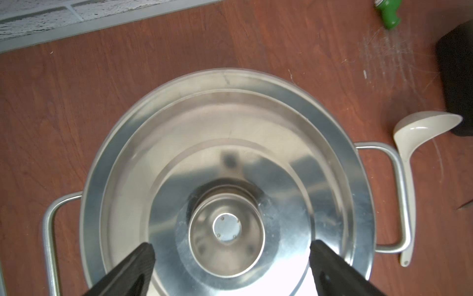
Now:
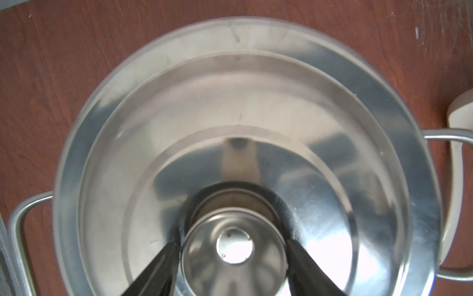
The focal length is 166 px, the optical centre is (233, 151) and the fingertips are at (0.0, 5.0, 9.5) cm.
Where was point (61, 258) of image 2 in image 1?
[82, 246]
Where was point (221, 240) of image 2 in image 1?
[216, 223]
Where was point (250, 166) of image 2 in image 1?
[238, 167]
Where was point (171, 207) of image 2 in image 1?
[179, 198]
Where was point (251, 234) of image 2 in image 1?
[239, 217]
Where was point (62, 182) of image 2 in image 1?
[91, 183]
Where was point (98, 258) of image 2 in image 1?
[118, 242]
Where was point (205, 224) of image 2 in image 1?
[205, 207]
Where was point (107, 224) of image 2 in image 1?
[129, 213]
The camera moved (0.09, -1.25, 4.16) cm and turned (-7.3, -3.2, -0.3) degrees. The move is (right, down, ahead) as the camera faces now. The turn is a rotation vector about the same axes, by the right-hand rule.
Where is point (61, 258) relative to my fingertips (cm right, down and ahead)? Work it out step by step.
Same point in image 1: (82, 246)
Lens distortion: small
Without the rotation = (82, 246) rotated by (7.3, 3.2, 0.3) degrees = (106, 216)
Parallax in x = 106 - 61 = 45 px
Pixels from centre = 106 - 233 = -127 px
Depth = (focal length * move right - pixels from centre * move ahead) / parallax = (166 * 0.09 - (-127) * 4.16) / 45 = (14.94 - (-528.32)) / 45 = 543.26 / 45 = 12.1 cm
Right of the camera ≈ -12.7 cm
Down from the camera ≈ 7.4 cm
Offset = (right, down, depth) - fingertips = (-12.7, 7.4, 12.1) - (0.0, 5.0, 9.5) = (-12.7, 2.4, 2.6) cm
Would the fingertips close on that exact spot? no
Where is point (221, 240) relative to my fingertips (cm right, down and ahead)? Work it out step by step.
Same point in image 1: (216, 223)
Lens distortion: small
Without the rotation = (216, 223) rotated by (7.3, 3.2, 0.3) degrees = (226, 199)
Parallax in y = 199 - 240 = -41 px
Pixels from centre = 199 - 151 = 48 px
Depth = (focal length * move down - pixels from centre * move ahead) / parallax = (166 * (-1.25) - 48 * 4.16) / (-41) = (-207.5 - 199.68) / (-41) = -407.18 / (-41) = 9.9 cm
Right of the camera ≈ -0.7 cm
Down from the camera ≈ 5.0 cm
Offset = (right, down, depth) - fingertips = (-0.7, 5.0, 9.9) - (0.0, 5.0, 9.5) = (-0.7, 0.0, 0.4) cm
Would the fingertips close on that exact spot? yes
